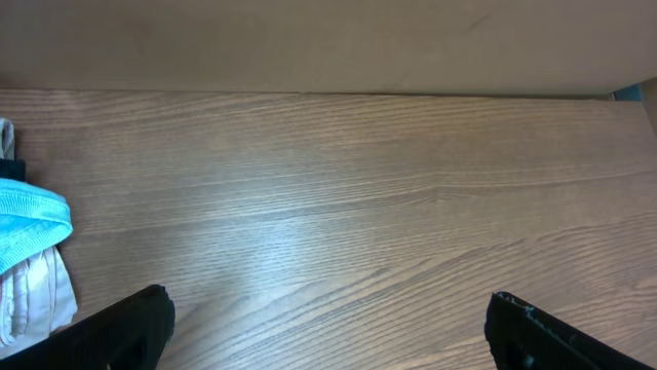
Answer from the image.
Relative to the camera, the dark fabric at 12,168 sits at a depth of 29.1 centimeters.
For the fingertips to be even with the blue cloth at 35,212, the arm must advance 15.7 centimeters.
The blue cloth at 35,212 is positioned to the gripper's left.
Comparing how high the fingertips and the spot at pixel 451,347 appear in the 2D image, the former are higher.
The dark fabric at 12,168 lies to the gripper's left.
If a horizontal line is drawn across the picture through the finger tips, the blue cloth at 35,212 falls above it.
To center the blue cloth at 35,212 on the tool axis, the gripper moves 23.6 centimeters to the left and 6.3 centimeters down.
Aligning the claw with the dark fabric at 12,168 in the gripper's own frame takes 27.9 centimeters to the left and 4.2 centimeters down.
